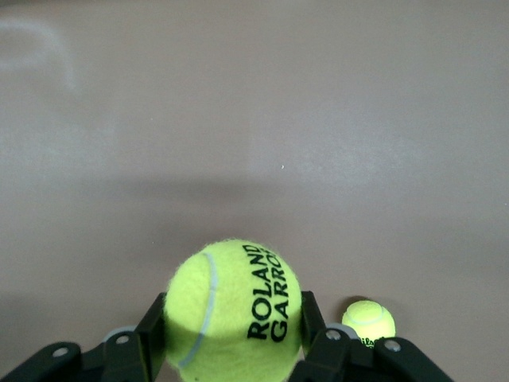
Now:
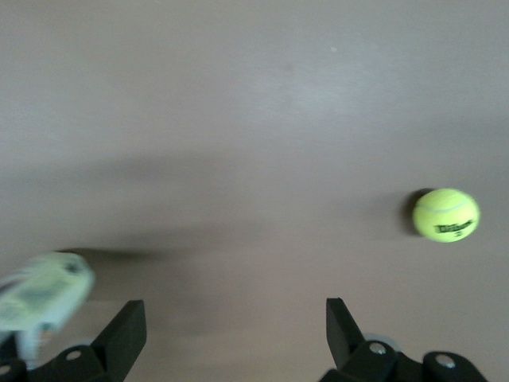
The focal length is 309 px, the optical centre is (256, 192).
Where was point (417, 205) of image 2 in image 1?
[345, 312]
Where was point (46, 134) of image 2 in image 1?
[62, 204]
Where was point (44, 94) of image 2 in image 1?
[66, 176]
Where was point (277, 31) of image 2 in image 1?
[240, 150]
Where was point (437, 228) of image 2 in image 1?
hidden
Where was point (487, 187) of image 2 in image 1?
[424, 306]
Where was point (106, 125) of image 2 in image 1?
[104, 203]
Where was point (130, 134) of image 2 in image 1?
[119, 212]
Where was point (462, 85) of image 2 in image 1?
[399, 210]
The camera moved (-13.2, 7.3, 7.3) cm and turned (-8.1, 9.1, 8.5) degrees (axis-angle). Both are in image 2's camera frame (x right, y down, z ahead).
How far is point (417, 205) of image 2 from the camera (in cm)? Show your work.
In image 1: (345, 312)
Lens distortion: small
Corrected for the turn = (345, 312) rotated by (8.1, -9.1, -8.5) degrees = (304, 251)
Disparity in x = 304 − 417 = -113 px
Pixels from centre = 304 − 256 = 48 px
Depth = (focal length × move right − pixels from centre × move ahead) / disparity = (309 × (-13.2) − 48 × 7.3) / (-113) = (-4078.8 − 350.4) / (-113) = -4429.2 / (-113) = 39.2 cm
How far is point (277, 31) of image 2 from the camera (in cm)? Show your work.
In image 1: (240, 150)
Lens distortion: small
Corrected for the turn = (240, 150) rotated by (8.1, -9.1, -8.5) degrees = (179, 110)
Disparity in x = 179 − 277 = -98 px
Pixels from centre = 179 − 256 = -77 px
Depth = (focal length × move right − pixels from centre × move ahead) / disparity = (309 × (-13.2) − (-77) × 7.3) / (-98) = (-4078.8 − (-562.1)) / (-98) = -3516.7 / (-98) = 35.9 cm
